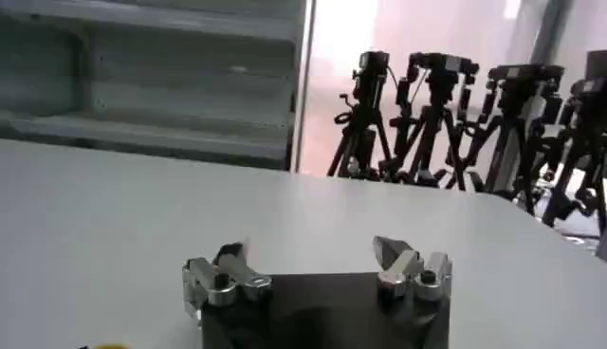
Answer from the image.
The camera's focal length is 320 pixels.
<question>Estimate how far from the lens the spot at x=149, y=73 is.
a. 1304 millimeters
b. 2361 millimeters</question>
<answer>a. 1304 millimeters</answer>
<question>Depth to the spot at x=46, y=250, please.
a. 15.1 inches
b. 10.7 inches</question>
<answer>b. 10.7 inches</answer>
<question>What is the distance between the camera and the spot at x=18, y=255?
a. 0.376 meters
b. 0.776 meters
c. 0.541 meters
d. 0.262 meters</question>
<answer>d. 0.262 meters</answer>
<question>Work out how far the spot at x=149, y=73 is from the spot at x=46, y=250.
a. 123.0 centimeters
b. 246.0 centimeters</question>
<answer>a. 123.0 centimeters</answer>
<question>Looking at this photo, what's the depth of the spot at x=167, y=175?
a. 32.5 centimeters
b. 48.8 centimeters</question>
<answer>b. 48.8 centimeters</answer>
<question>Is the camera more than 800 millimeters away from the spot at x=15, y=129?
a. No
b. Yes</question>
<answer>b. Yes</answer>
